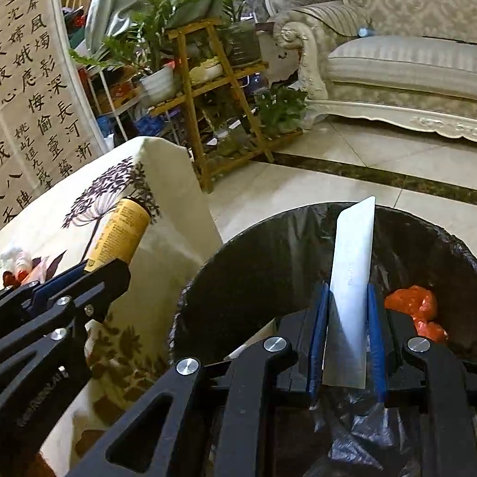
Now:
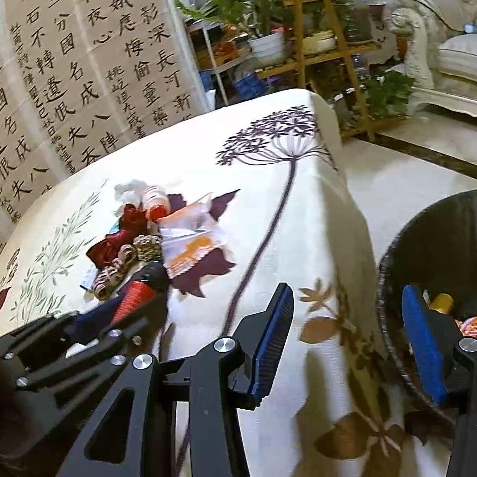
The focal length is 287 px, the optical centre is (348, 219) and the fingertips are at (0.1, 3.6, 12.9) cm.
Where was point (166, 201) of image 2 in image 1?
[28, 265]
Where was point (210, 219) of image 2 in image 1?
[43, 280]
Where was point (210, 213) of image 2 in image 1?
[45, 275]
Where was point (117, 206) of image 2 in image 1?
[3, 272]
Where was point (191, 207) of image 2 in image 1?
[35, 271]
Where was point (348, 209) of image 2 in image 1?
[155, 255]
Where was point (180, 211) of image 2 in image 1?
[29, 275]
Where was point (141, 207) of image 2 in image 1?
[14, 273]
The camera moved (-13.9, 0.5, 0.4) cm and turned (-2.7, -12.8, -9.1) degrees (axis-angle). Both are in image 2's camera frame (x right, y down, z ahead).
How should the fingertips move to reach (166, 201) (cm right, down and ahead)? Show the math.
Same point in image 1: (28, 265)
Lens distortion: too large to triangulate
Estimated depth ≈ 21.4 cm
Right of the camera ≈ -15.9 cm
Down from the camera ≈ -1.6 cm
Offset = (right, down, depth) − fingertips = (-15.9, -1.6, 21.4) − (0.1, 3.6, 12.9) = (-16.0, -5.2, 8.5) cm
Between the fingers? no
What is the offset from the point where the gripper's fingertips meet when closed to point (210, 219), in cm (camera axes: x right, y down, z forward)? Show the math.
Same point in image 1: (43, 280)
Lens distortion: too large to triangulate
Estimated depth ≈ 19.3 cm
Right of the camera ≈ -10.1 cm
Down from the camera ≈ 0.0 cm
Offset = (right, down, depth) − fingertips = (-10.1, 0.0, 19.3) − (0.1, 3.6, 12.9) = (-10.2, -3.6, 6.4) cm
Between the fingers? no
